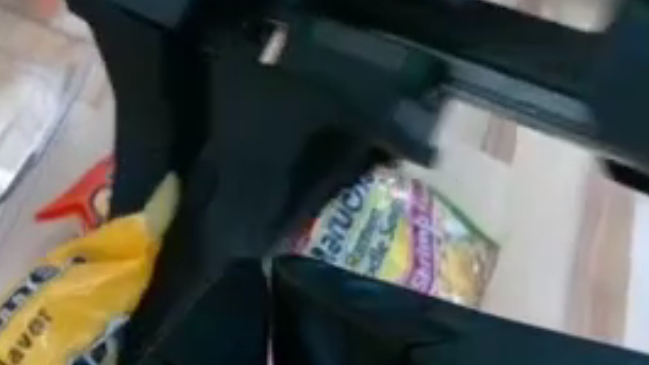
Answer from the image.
Out of point [339, 344] and point [258, 8], the one further from the camera is point [258, 8].
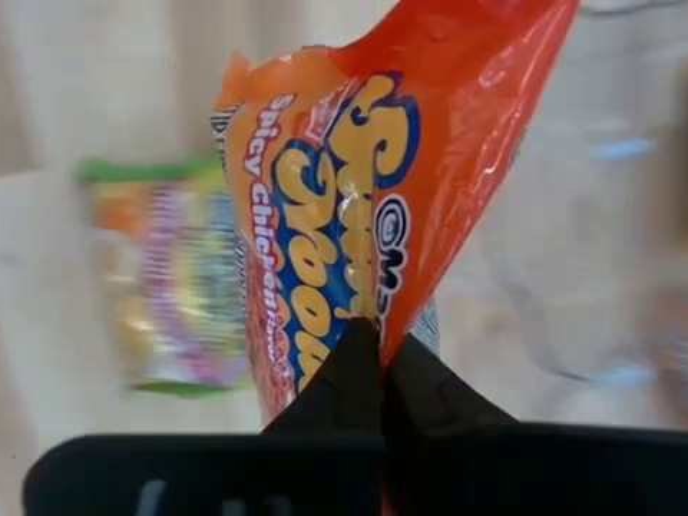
Out of point [327, 207] and point [105, 46], the one further from the camera is point [105, 46].
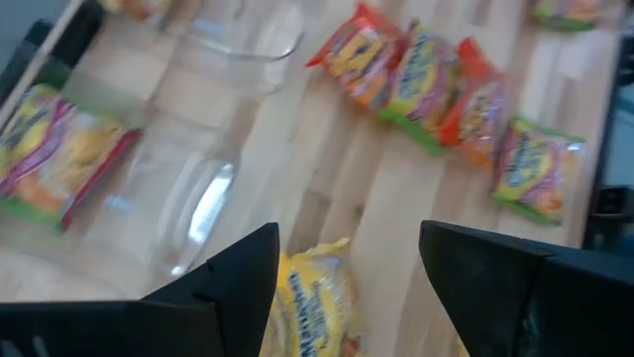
Out of point [554, 59] and point [241, 188], the one further from the camera is point [554, 59].
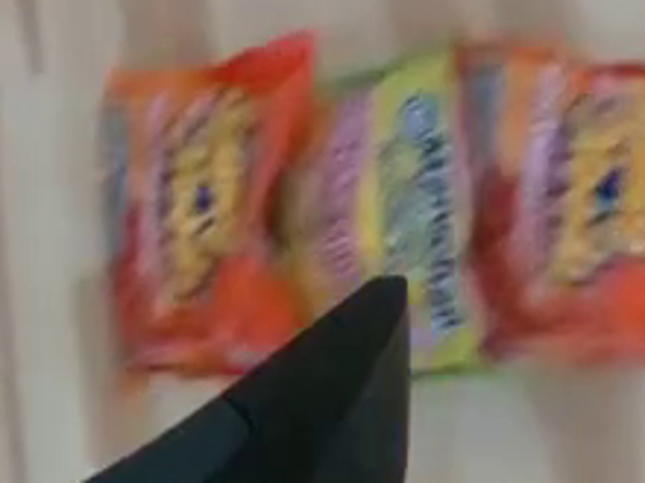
Out of point [130, 285] and point [306, 370], the one further from the camera is point [130, 285].
